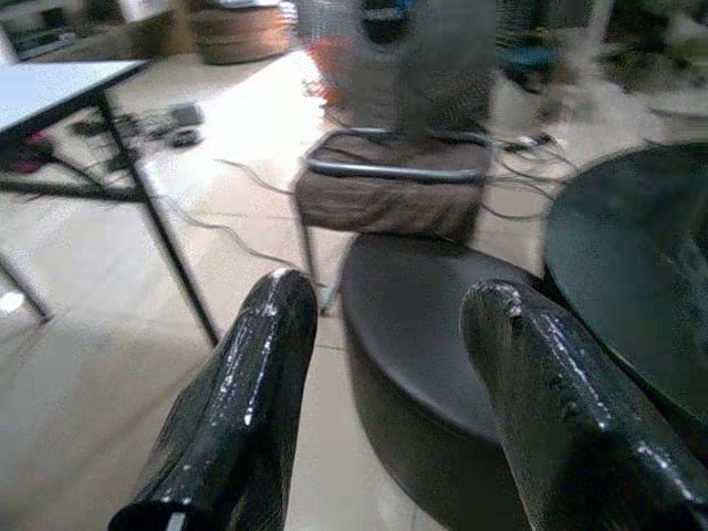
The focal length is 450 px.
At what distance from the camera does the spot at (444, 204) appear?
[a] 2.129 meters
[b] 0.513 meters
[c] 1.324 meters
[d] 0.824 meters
[d] 0.824 meters
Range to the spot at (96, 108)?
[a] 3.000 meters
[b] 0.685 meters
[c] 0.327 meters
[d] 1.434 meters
[b] 0.685 meters
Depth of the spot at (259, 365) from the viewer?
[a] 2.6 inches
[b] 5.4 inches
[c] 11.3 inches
[a] 2.6 inches
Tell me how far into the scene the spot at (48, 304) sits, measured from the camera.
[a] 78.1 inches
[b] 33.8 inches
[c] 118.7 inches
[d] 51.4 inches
[d] 51.4 inches
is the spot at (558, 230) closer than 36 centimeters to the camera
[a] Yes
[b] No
[b] No
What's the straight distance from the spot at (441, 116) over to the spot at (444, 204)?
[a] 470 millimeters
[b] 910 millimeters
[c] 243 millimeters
[c] 243 millimeters
